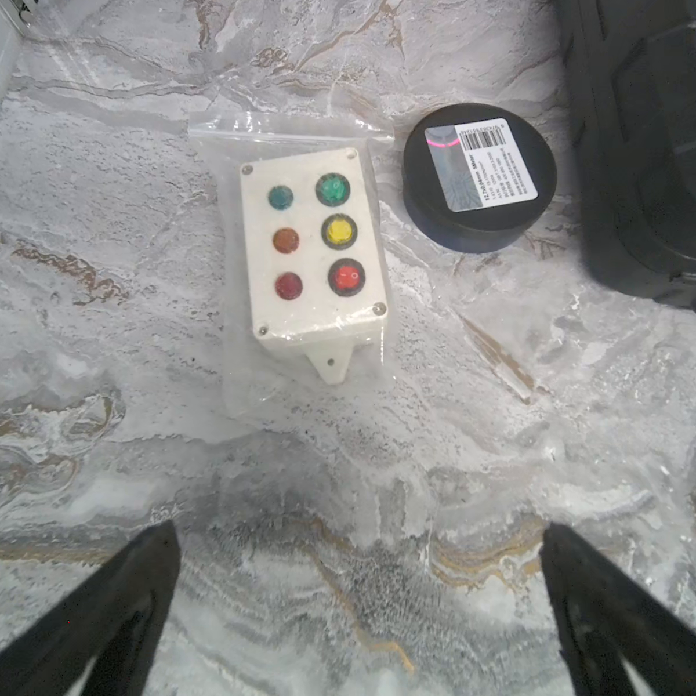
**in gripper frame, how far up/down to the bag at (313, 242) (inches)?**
1.7 in up

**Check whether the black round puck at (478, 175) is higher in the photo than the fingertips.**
yes

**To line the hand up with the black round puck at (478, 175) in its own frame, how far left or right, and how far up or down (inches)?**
2.5 in right, 2.5 in up

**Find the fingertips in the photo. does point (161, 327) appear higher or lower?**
higher

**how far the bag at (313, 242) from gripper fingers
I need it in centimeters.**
approx. 11.8 cm

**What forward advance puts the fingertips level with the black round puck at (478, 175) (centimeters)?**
approx. 15.8 cm

